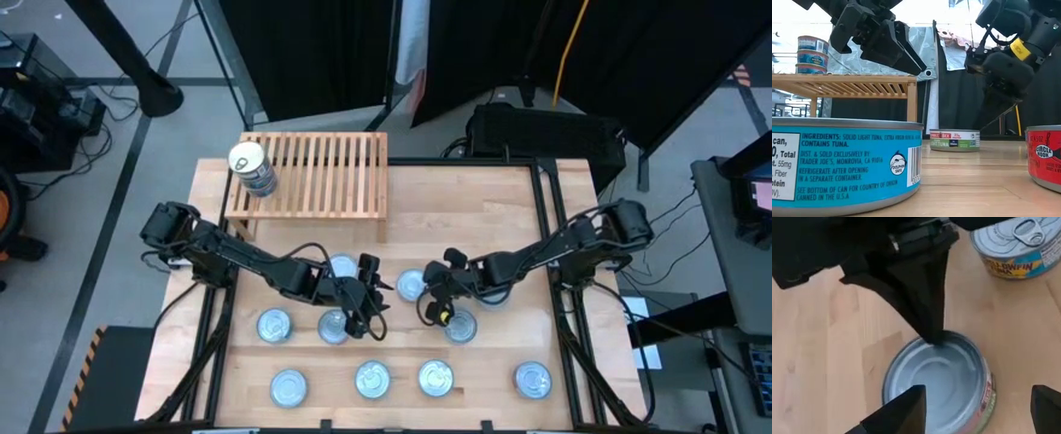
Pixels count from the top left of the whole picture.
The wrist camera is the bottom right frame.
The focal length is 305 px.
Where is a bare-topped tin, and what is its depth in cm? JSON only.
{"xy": [943, 387], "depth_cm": 21.9}
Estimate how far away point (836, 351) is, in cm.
32.7
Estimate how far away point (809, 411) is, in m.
0.31
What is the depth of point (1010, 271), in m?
0.26
